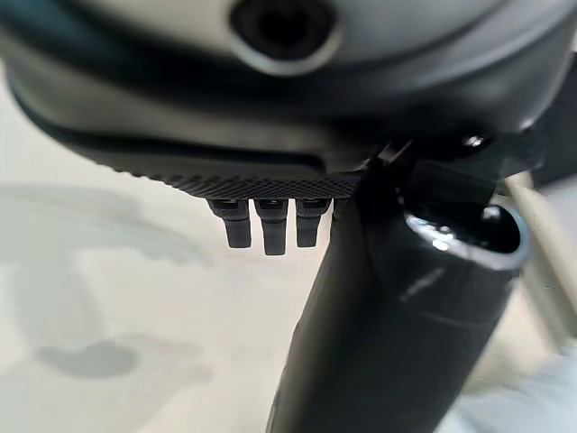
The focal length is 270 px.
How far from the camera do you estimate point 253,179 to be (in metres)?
0.08

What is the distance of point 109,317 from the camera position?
187 mm

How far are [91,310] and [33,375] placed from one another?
0.141 ft

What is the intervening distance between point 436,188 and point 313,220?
7.4 centimetres

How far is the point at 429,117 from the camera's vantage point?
5.7 centimetres

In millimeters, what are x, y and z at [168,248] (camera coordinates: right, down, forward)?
(-111, 18, 227)

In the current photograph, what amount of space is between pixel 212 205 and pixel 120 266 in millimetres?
132

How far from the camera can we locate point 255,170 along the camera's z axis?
7.2cm

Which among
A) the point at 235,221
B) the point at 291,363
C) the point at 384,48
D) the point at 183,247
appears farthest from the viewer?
the point at 183,247

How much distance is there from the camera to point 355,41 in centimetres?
4.7

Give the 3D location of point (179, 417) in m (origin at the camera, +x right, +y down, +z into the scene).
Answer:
(-0.088, 0.137, 0.198)

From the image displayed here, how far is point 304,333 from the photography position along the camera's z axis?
92mm

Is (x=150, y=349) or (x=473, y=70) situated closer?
(x=473, y=70)

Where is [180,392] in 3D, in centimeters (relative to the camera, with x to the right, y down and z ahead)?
(-8.9, 12.3, 20.2)

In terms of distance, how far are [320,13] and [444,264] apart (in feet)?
0.18

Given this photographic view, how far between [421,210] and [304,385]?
0.218 feet

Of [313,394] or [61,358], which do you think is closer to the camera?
[313,394]

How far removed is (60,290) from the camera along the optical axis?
0.17 m

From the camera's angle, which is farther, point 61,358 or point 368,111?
point 61,358

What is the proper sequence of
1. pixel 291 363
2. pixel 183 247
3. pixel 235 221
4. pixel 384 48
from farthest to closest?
pixel 183 247 > pixel 235 221 > pixel 291 363 > pixel 384 48

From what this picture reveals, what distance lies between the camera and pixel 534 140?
0.218 feet

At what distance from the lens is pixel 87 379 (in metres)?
0.17

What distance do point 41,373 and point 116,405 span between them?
0.05 meters
